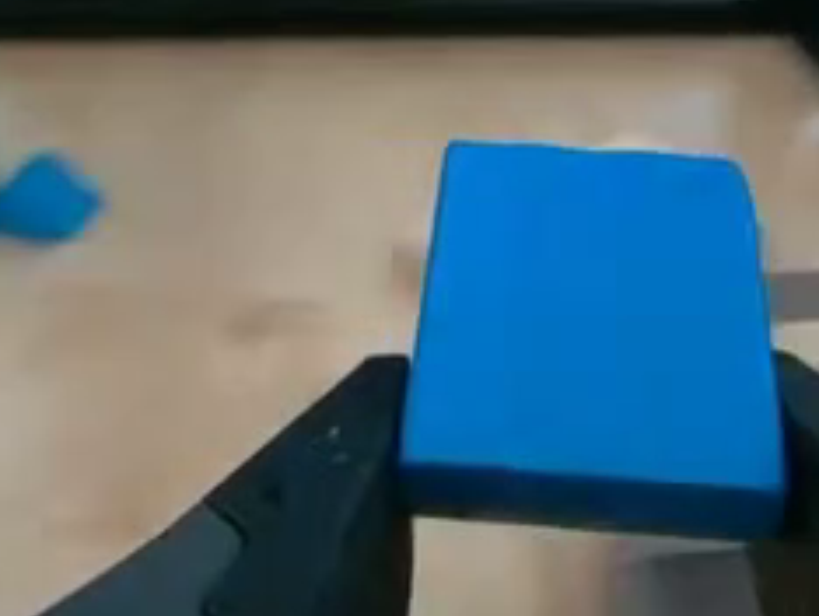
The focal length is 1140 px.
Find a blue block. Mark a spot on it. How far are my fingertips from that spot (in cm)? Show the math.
Where the fingertips would meet: at (562, 428), depth ≈ 11.0 cm
Blue block: at (593, 414), depth ≈ 9.0 cm
Ahead = object depth − fingertip depth = 9.0 − 11.0 = -2.0 cm
Right of the fingertips ≈ 0.1 cm
Down from the fingertips ≈ -0.4 cm
Straight-line distance = √(ahead² + right² + down²) = √((-2.0)² + 0.1² + (-0.4)²) = 2.0 cm
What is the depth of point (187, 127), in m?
0.467
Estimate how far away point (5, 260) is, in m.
0.383
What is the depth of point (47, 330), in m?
0.353
